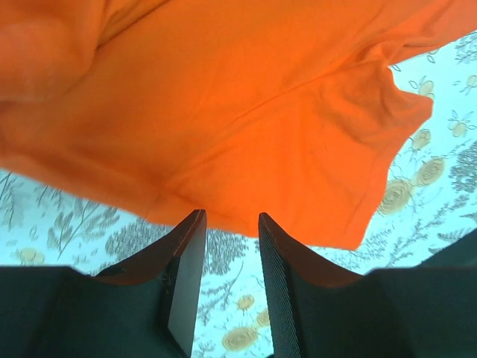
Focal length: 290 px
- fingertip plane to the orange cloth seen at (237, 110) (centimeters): 8.3
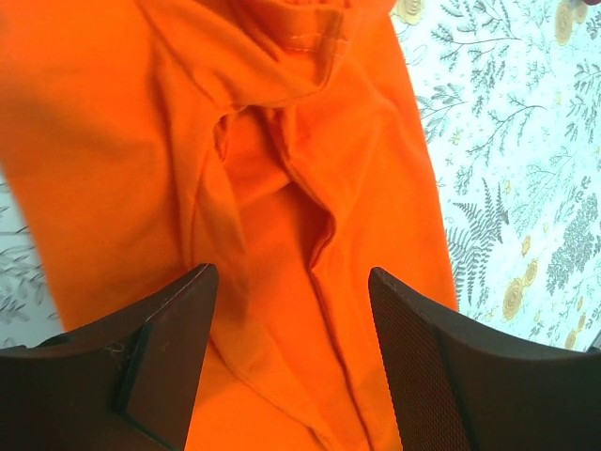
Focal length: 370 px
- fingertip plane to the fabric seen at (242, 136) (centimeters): 5.7
